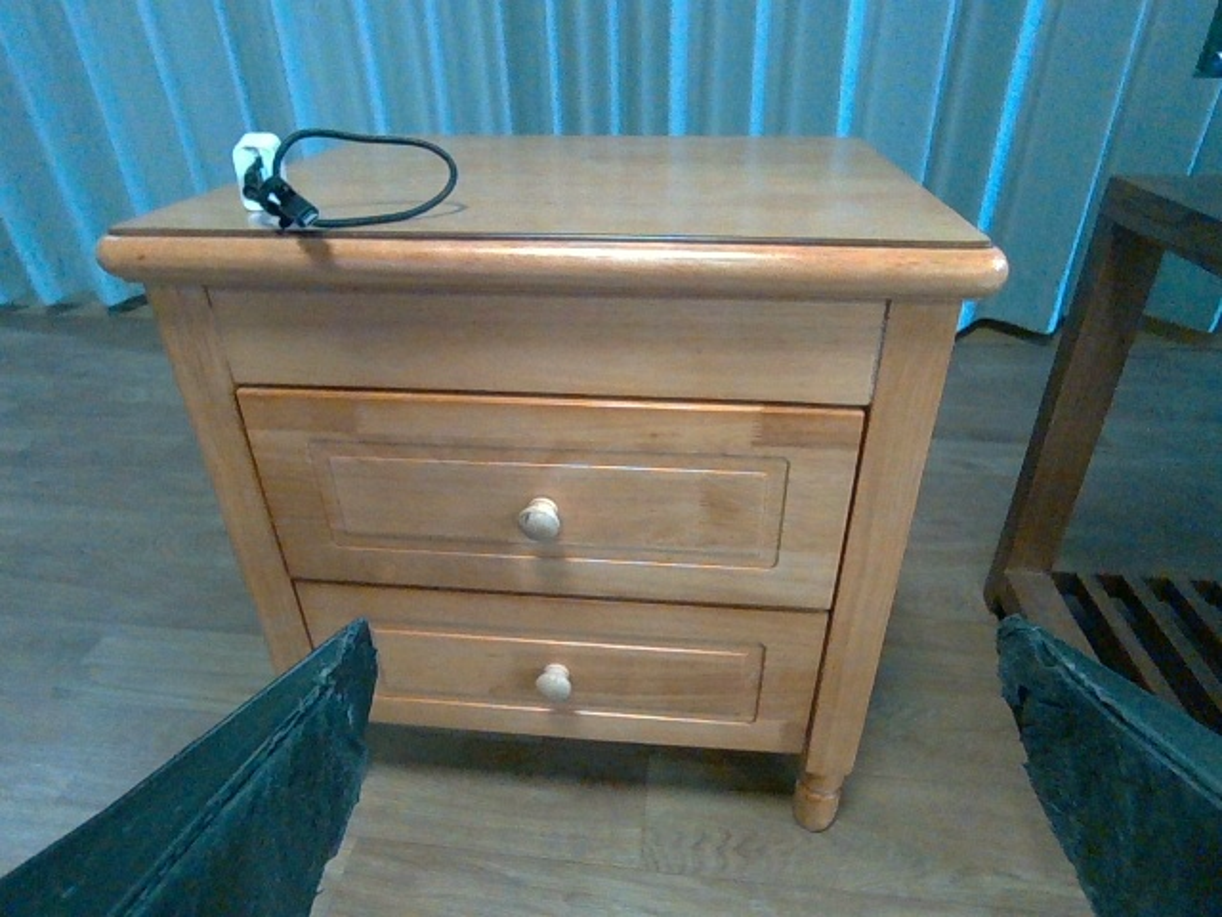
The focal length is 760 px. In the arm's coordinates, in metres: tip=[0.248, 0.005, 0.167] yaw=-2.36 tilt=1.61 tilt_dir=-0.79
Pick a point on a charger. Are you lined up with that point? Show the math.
Charger: pixel (260, 165)
Spot straight below the gripper: below the picture
Gap right in the picture ≈ -0.199 m
Gap up in the picture ≈ 0.356 m
Picture right, in the arm's axes = (cos(yaw), sin(yaw)) = (cos(-2.36), sin(-2.36)) = (-0.710, -0.704)
Picture up, in the arm's axes = (-sin(yaw), cos(yaw)) = (0.704, -0.710)
Move = gap right * picture right + gap up * picture up = -0.199 * (-0.710, -0.704) + 0.356 * (0.704, -0.710) = (0.392, -0.113) m
Goal = tip + move = (0.248, 0.005) + (0.392, -0.113) = (0.640, -0.108) m
Distance to move = sqrt(0.392^2 + (-0.113)^2) = 0.408 m
Lined up (within 0.02 m)? 0.408 >= 0.02, so no
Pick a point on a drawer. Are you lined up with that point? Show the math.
Drawer: pixel (421, 499)
Spot straight below the gripper: below the picture
Gap right in the picture ≈ -0.138 m
Gap up in the picture ≈ 0.345 m
Picture right, in the arm's axes = (cos(yaw), sin(yaw)) = (cos(-2.36), sin(-2.36)) = (-0.710, -0.704)
Picture up, in the arm's axes = (-sin(yaw), cos(yaw)) = (0.704, -0.710)
Move = gap right * picture right + gap up * picture up = -0.138 * (-0.710, -0.704) + 0.345 * (0.704, -0.710) = (0.341, -0.148) m
Goal = tip + move = (0.248, 0.005) + (0.341, -0.148) = (0.589, -0.143) m
Distance to move = sqrt(0.341^2 + (-0.148)^2) = 0.372 m
Lined up (within 0.02 m)? 0.372 >= 0.02, so no
